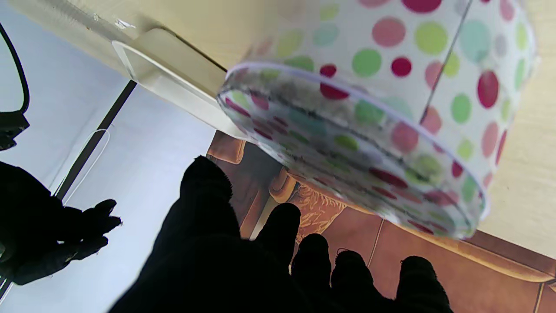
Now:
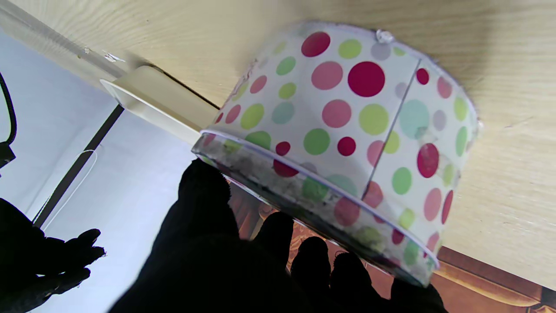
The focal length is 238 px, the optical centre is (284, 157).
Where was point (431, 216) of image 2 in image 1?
[487, 152]
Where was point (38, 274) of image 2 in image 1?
[58, 241]
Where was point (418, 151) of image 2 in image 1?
[478, 78]
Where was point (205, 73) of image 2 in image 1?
[221, 31]
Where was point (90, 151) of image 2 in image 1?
[103, 130]
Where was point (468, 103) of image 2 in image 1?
[529, 32]
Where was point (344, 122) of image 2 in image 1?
[397, 40]
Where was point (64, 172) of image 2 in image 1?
[79, 151]
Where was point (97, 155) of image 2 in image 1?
[109, 135]
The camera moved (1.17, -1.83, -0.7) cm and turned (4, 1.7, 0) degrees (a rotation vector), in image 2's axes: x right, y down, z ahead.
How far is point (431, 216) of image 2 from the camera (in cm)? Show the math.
Same point in image 1: (487, 152)
Lens distortion: small
Without the rotation = (487, 152) rotated by (-4, -1.7, 0) degrees = (475, 169)
Disparity in y = 169 - 216 = -47 px
Pixels from centre = 169 - 157 = 12 px
Depth = (focal length * move down - pixels from centre * move ahead) / disparity = (238 * (-1.83) - 12 * (-0.7)) / (-47) = (-435.54 - (-8.4)) / (-47) = -427.14 / (-47) = 9.1 cm
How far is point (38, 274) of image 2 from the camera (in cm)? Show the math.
Same point in image 1: (58, 241)
Lens distortion: too large to triangulate
Depth by eye: about 26.5 cm
